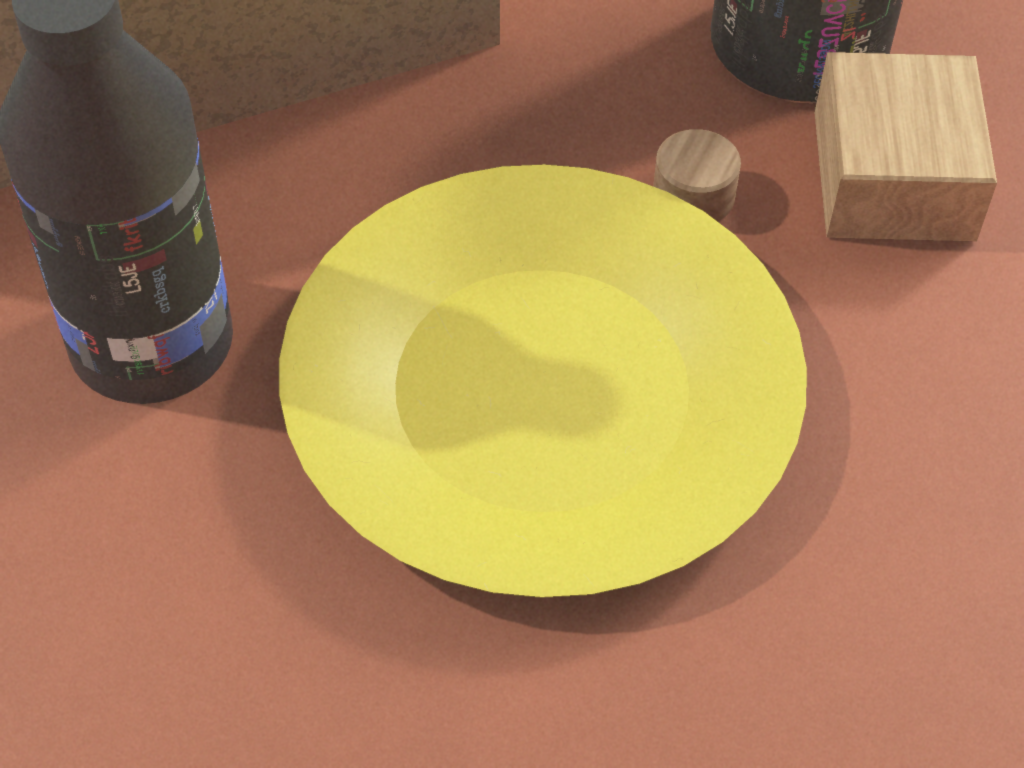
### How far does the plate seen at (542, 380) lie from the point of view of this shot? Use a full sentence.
Along the camera's viewing axis, the plate seen at (542, 380) is 65.7cm out.

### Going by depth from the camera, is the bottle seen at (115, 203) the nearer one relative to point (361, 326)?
yes

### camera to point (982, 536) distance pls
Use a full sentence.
In this image, the depth of point (982, 536) is roughly 62.7cm.

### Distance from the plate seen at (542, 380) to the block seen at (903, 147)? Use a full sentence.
The block seen at (903, 147) and the plate seen at (542, 380) are 16.1cm apart.

